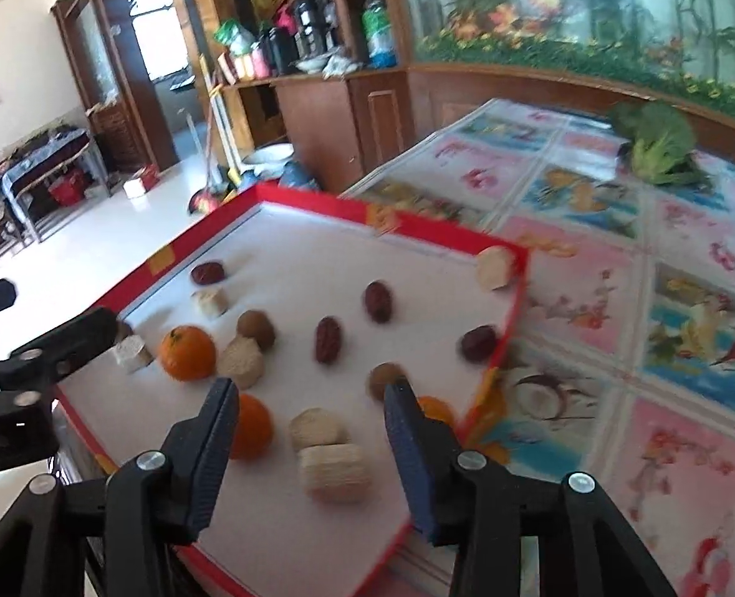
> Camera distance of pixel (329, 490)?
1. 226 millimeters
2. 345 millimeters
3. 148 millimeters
3
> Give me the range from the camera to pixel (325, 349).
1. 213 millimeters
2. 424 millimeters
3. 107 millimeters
1
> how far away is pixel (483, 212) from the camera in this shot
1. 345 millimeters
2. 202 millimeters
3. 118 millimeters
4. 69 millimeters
1
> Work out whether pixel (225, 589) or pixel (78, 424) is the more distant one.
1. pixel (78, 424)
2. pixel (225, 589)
1
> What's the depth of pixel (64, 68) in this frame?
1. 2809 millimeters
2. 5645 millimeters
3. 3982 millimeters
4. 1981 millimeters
1
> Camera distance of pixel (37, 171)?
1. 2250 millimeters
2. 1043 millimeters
1
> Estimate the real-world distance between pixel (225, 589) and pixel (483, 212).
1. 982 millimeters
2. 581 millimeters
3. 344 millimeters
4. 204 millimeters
3
